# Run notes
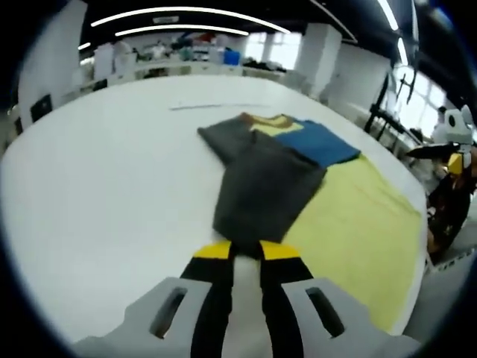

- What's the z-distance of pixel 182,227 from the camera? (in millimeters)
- about 128 mm
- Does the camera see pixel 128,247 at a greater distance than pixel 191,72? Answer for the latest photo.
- no
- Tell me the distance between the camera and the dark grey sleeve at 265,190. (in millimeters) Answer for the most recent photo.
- about 144 mm
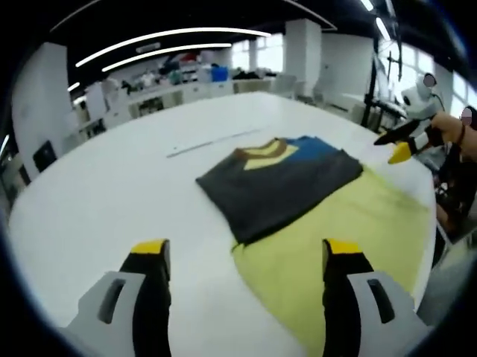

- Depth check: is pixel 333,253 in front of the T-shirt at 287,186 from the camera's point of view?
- yes
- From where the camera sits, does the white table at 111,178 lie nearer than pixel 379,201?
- no
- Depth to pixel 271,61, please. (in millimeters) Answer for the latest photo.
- about 4399 mm
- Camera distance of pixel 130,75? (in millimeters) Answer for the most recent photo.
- about 3720 mm
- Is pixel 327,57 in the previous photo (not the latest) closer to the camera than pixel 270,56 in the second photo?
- yes
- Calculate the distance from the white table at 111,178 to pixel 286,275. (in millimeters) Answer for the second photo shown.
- about 425 mm
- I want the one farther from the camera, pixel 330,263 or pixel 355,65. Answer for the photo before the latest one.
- pixel 355,65
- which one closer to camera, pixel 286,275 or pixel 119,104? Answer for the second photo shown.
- pixel 286,275
